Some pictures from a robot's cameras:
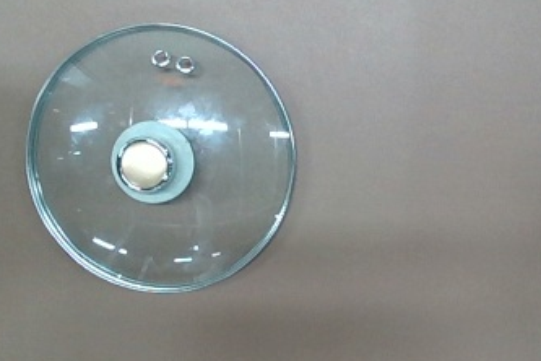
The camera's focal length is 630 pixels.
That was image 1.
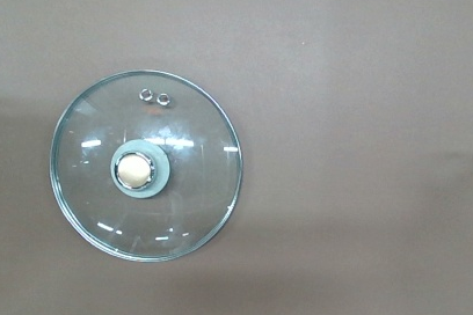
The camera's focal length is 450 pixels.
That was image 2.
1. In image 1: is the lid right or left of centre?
left
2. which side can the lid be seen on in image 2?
left
